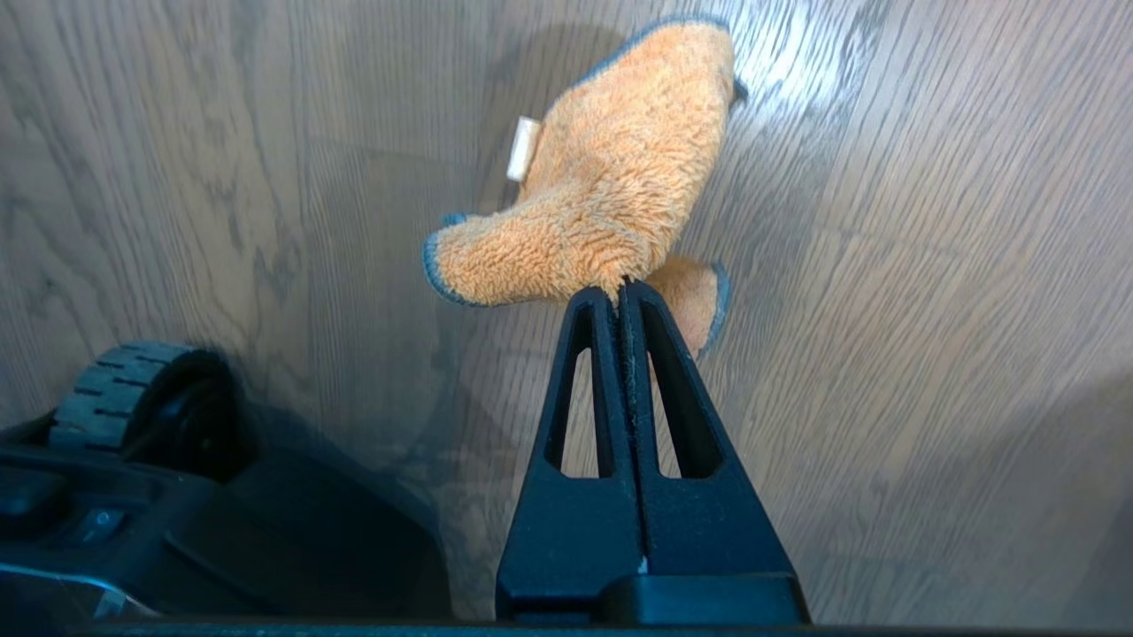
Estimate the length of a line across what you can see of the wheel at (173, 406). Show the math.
Physical size ≈ 14.4 cm
Edge pixels: (73, 388), (242, 420)
Size in the image = √((242 − 73)² + (420 − 388)²) = 172 px
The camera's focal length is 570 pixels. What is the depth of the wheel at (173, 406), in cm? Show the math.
Distance = focal length × physical size / size in the image = 570 × 14.4 / 172 = 47.7 cm
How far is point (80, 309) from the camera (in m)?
0.518
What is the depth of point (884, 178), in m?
0.450
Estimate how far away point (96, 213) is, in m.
0.479
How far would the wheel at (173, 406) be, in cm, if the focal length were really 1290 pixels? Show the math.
Distance = focal length × physical size / size in the image = 1290 × 14.4 / 172 = 108.0 cm
